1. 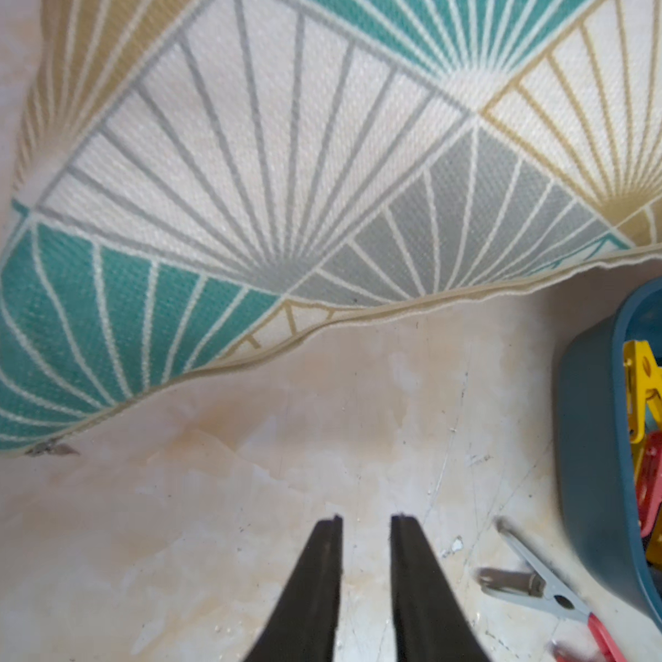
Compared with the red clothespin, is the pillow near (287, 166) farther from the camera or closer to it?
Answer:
Closer.
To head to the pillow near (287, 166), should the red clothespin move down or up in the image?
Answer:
Up.
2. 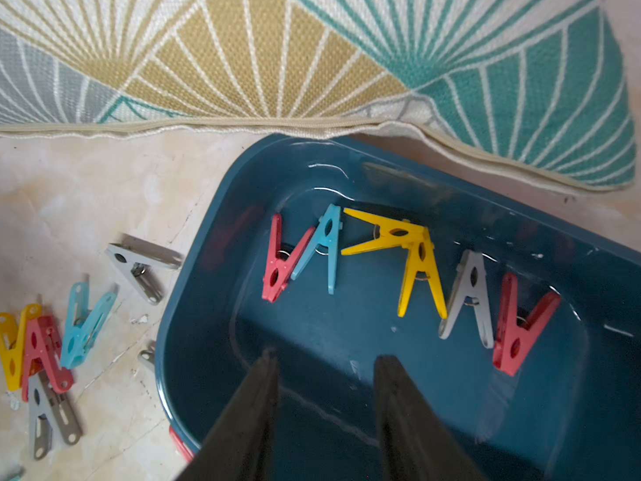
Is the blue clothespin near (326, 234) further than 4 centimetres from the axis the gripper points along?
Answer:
No.
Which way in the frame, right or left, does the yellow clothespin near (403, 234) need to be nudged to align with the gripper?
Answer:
Left.
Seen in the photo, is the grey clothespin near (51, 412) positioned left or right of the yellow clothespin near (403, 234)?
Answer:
Left.
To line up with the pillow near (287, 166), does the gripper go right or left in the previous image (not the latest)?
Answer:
Left.
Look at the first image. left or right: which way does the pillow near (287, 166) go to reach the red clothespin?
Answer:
Right.
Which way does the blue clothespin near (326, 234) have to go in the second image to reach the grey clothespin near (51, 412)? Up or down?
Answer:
Down.
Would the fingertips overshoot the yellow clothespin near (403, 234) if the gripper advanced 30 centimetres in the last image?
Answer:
Yes.
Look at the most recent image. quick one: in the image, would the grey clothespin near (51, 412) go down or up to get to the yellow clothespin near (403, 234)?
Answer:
Up.
